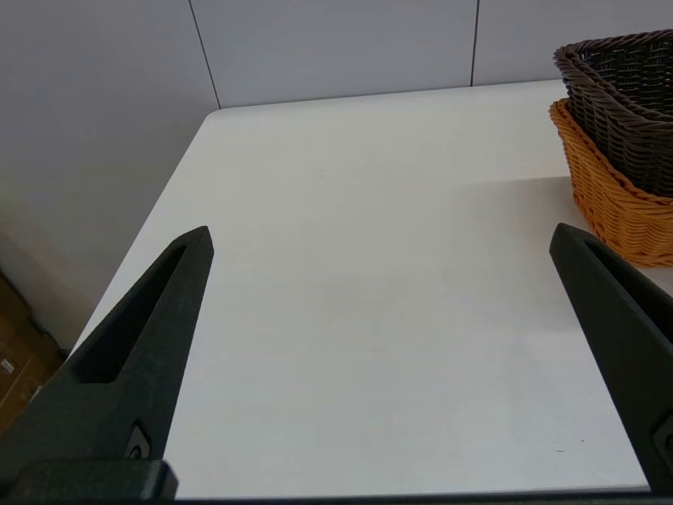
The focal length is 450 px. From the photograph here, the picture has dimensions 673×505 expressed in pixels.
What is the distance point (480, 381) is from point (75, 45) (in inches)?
27.73

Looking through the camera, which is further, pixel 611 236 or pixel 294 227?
pixel 294 227

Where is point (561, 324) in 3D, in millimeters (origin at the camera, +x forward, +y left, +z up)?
(337, -173, -55)

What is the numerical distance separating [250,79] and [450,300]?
1.613 feet

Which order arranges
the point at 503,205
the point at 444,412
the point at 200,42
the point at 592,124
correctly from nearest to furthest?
the point at 444,412
the point at 592,124
the point at 503,205
the point at 200,42

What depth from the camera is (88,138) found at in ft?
2.49

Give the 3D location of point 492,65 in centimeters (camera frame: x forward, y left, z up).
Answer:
(66.4, -23.2, 27.8)

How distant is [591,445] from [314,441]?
0.17 meters

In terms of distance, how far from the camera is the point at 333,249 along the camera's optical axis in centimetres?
43.3

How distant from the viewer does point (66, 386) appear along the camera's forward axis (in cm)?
7.4

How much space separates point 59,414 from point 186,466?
0.25 m

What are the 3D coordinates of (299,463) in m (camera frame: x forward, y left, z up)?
(0.280, 0.023, -0.132)

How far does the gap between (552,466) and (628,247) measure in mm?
189

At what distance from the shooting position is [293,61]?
66.9 cm

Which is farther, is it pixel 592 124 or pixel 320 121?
pixel 320 121

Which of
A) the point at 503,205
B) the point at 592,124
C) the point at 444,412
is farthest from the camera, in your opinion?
the point at 503,205

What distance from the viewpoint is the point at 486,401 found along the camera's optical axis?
0.973ft

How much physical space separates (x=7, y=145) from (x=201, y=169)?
438mm

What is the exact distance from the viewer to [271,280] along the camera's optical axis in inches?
16.15

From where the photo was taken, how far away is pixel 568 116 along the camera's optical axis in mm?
398

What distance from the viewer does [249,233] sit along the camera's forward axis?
18.39 inches

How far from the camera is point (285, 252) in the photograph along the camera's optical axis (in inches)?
17.22

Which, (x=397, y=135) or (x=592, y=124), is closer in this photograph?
(x=592, y=124)
